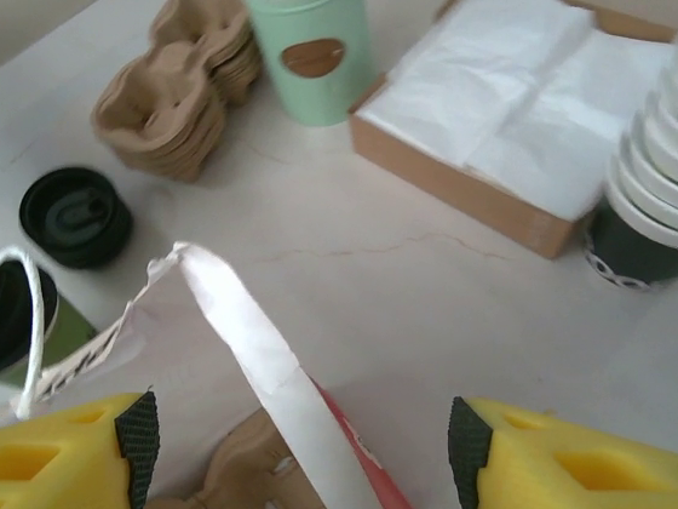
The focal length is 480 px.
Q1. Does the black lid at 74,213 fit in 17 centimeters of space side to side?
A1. yes

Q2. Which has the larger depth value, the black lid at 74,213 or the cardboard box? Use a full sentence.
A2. For the black lid at 74,213 versus the cardboard box, the deeper object is the black lid.

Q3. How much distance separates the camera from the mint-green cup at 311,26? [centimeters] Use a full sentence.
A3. From the look of it, the mint-green cup at 311,26 is 39.3 centimeters from the camera.

